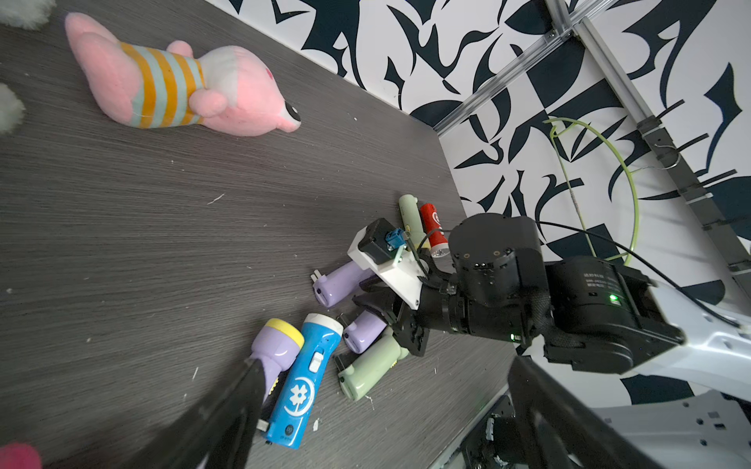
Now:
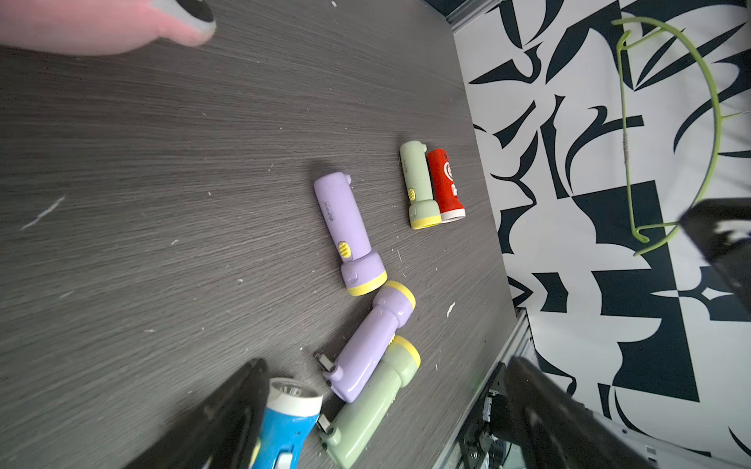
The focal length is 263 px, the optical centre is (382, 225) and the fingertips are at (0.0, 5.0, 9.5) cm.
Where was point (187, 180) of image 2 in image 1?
[274, 196]
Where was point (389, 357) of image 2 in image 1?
[390, 331]
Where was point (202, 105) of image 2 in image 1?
[284, 162]
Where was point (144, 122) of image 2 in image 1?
[259, 167]
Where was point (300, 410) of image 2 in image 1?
[329, 325]
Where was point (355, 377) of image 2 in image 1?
[365, 333]
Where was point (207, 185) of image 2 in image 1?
[283, 201]
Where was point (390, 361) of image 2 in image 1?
[391, 334]
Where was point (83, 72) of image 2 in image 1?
[238, 144]
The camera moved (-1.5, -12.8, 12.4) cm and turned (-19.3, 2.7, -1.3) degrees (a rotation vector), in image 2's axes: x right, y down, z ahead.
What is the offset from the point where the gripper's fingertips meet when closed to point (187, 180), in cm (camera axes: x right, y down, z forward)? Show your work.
Same point in image 1: (274, 196)
Lens distortion: small
Without the rotation = (274, 196) rotated by (19.3, -2.7, 1.3) degrees = (249, 94)
Disparity in y = 94 - 180 = -86 px
Pixels from centre = 94 - 225 = -131 px
Depth = (focal length × move down - pixels from centre × move ahead) / disparity = (263 × (-12.8) - (-131) × 12.4) / (-86) = (-3366.4 - (-1624.4)) / (-86) = -1742 / (-86) = 20.3 cm
Right of the camera ≈ -15.1 cm
Down from the camera ≈ -3.2 cm
Offset = (right, down, depth) - fingertips = (-15.1, -3.2, 20.3) - (0.0, 5.0, 9.5) = (-15.1, -8.2, 10.8) cm
If I closed now, would that point be between the fingertips? no
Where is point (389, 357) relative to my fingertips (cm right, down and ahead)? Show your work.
Same point in image 1: (390, 331)
Lens distortion: small
Without the rotation = (390, 331) rotated by (19.3, -2.7, 1.3) degrees = (376, 237)
Disparity in y = 237 - 357 = -120 px
Pixels from centre = 237 - 225 = 12 px
Depth = (focal length × move down - pixels from centre × move ahead) / disparity = (263 × (-12.8) - 12 × 12.4) / (-120) = (-3366.4 - 148.8) / (-120) = -3515.2 / (-120) = 29.3 cm
Right of the camera ≈ 0.7 cm
Down from the camera ≈ 13.8 cm
Offset = (right, down, depth) - fingertips = (0.7, 13.8, 29.3) - (0.0, 5.0, 9.5) = (0.7, 8.8, 19.8) cm
If I closed now, would that point be between the fingertips? no
